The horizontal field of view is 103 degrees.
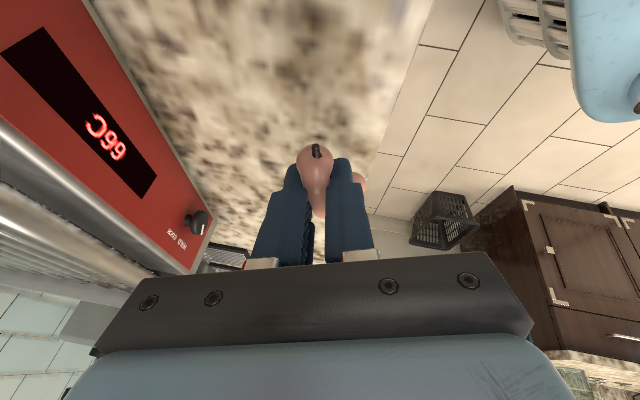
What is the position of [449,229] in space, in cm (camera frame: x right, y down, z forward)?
(93.9, 21.4, 184.6)

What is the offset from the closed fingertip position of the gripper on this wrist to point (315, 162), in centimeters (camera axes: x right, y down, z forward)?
(-0.3, -0.6, -3.4)

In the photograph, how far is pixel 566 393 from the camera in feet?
0.130

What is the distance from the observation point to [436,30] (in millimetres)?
928

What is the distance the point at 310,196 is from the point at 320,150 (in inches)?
0.91

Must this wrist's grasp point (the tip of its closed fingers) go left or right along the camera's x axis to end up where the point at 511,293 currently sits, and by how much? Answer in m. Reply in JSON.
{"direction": "right", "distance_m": 0.040}

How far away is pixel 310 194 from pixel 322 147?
0.024 m

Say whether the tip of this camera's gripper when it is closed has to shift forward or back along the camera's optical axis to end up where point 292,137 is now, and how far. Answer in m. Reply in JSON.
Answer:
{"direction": "forward", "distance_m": 0.095}

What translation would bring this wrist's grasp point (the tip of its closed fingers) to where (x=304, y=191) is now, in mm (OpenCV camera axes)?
(-8, 7, -32)

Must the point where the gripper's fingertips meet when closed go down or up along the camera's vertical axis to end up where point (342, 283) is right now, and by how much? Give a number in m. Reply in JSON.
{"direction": "down", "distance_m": 0.032}

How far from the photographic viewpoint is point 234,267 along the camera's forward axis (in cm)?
68.0

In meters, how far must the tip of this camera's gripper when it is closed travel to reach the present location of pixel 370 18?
0.103

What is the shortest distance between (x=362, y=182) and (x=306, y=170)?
9.9 centimetres

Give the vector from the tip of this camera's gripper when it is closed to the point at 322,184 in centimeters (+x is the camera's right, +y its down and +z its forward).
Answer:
(0.0, 0.4, -3.1)

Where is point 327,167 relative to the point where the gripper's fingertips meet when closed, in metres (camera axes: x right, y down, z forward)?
(0.003, -0.004, -0.032)

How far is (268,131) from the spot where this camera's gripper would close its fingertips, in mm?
120

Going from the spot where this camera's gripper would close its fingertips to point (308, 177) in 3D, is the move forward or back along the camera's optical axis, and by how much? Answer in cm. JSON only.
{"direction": "back", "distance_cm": 3.3}

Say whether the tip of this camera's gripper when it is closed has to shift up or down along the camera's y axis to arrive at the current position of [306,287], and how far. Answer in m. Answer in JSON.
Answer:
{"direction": "down", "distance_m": 0.033}

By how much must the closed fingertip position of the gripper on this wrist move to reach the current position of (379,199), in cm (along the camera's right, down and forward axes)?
(43.7, 0.8, 172.2)

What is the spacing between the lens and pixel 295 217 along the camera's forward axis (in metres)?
0.104
